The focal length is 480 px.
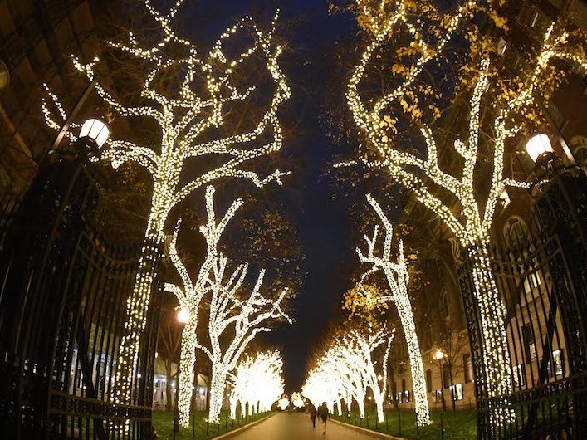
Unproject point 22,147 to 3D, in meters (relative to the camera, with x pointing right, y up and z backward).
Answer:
(-10.14, 2.72, -18.39)

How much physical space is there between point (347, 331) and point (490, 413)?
37.7 metres

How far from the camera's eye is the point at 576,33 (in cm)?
1260

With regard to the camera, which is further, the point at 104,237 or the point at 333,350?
the point at 333,350

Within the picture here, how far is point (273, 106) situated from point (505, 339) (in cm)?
830

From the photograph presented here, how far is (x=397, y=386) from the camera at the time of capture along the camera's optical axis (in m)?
63.2

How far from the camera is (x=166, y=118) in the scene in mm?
12140

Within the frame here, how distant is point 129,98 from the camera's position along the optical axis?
1853 centimetres

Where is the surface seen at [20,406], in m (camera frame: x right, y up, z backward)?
(-2.76, -1.89, -4.98)

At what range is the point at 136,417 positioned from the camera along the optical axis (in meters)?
7.52

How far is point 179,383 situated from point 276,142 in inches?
375

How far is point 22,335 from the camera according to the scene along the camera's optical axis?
5.50 meters

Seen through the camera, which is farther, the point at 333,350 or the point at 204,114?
the point at 333,350

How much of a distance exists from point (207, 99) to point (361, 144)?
4498mm

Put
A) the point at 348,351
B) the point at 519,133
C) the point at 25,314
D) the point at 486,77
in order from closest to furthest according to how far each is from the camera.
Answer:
the point at 25,314
the point at 486,77
the point at 519,133
the point at 348,351

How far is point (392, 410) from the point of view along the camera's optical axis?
157ft

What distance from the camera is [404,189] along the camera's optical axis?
58.0 ft

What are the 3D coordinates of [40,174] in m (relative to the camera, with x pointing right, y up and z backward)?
(-3.31, 0.59, -6.43)

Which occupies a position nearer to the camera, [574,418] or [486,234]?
[574,418]

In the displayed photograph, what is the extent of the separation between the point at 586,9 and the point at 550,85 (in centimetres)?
710

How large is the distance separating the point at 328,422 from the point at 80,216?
4497 cm

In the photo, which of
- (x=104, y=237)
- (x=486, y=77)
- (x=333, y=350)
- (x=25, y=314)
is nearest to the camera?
(x=25, y=314)

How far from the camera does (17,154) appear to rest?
722 inches
